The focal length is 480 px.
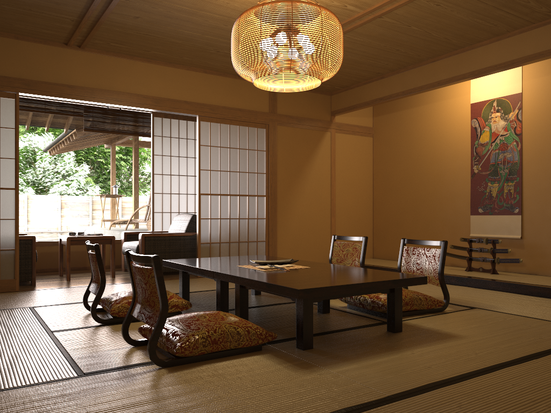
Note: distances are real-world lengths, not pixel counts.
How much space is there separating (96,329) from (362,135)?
5143 mm

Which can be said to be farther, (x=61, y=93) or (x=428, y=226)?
(x=428, y=226)

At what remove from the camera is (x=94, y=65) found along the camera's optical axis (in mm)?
5043

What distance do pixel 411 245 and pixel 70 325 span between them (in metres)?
4.76

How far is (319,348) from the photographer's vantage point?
2.63 metres

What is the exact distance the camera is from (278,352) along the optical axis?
2.56 metres

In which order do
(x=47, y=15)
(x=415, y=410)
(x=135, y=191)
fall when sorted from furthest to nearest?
(x=135, y=191) > (x=47, y=15) > (x=415, y=410)

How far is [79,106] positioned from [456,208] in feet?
17.2

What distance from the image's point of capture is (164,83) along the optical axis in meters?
5.46

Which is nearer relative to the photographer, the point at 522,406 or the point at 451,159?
the point at 522,406

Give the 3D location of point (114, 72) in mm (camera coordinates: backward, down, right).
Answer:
(-5154, -1548, -1741)

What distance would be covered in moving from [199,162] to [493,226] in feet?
11.6

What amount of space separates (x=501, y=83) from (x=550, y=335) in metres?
3.58

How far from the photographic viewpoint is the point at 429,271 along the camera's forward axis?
378cm

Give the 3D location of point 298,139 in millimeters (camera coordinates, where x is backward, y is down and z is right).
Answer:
(-6507, -1044, 319)

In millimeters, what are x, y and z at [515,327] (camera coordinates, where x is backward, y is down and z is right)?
(-3127, 733, 1571)

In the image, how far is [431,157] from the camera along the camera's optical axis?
6.36 meters

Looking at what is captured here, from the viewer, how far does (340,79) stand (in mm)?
6151

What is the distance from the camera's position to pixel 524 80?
209 inches

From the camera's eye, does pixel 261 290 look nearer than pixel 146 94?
Yes

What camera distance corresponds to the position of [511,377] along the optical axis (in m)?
2.16

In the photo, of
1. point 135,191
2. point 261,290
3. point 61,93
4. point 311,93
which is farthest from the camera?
point 135,191

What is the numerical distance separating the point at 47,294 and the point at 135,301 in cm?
229
